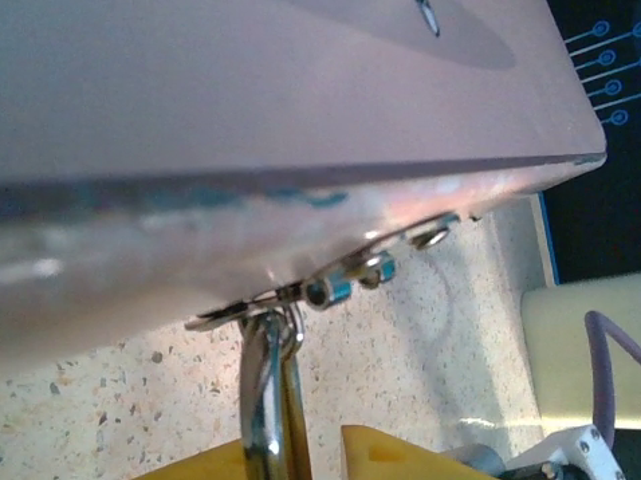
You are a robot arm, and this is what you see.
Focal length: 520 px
<question>Can you tell how far the spot at pixel column 298, row 286 is from the camera?
[a] 1.4 inches [b] 2.6 inches [c] 0.8 inches [d] 0.4 inches</question>
<answer>[b]</answer>
<question>distance from camera to the spot at pixel column 445, row 177?
[a] 2.7 inches [b] 1.1 inches [c] 1.7 inches</question>
<answer>[a]</answer>
<question>When you look at this picture and think about how far things are from the camera, which would you say is nearer, the spot at pixel column 42, row 98 or the spot at pixel column 140, row 433?
[a] the spot at pixel column 42, row 98 [b] the spot at pixel column 140, row 433</question>
<answer>[a]</answer>
